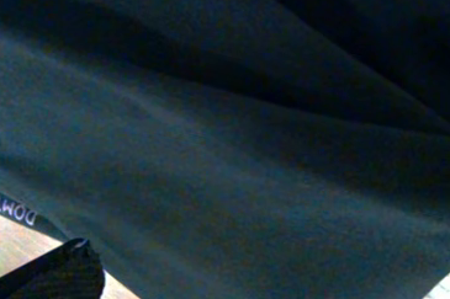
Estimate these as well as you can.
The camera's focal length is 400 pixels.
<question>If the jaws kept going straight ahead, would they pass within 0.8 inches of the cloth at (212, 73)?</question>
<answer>no</answer>
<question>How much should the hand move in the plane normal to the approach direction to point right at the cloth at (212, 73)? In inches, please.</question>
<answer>0.8 inches left and 1.3 inches up</answer>
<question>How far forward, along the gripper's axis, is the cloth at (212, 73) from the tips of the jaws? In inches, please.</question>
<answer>about 1.5 inches</answer>
